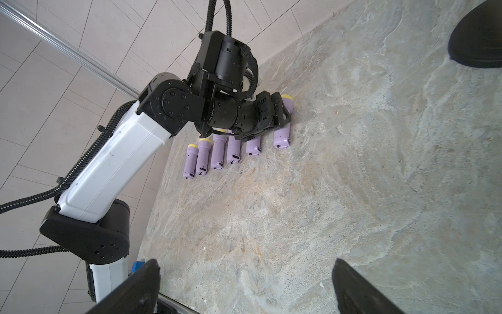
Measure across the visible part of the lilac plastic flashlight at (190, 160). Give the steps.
Physical size ≈ 11.8 cm
Opposite edges: (188, 178), (193, 144)
Size in pixels = sqrt((193 - 188)^2 + (178 - 144)^2) = 34 px
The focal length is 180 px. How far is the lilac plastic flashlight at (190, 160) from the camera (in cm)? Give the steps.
Distance = focal length * physical size / size in pixels = 180 * 11.8 / 34 = 62.5 cm
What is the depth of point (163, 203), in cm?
73.5
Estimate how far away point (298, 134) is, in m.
0.409
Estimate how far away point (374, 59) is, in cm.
35.4
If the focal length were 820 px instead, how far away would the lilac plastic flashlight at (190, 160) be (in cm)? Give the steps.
Distance = focal length * physical size / size in pixels = 820 * 11.8 / 34 = 284.6 cm
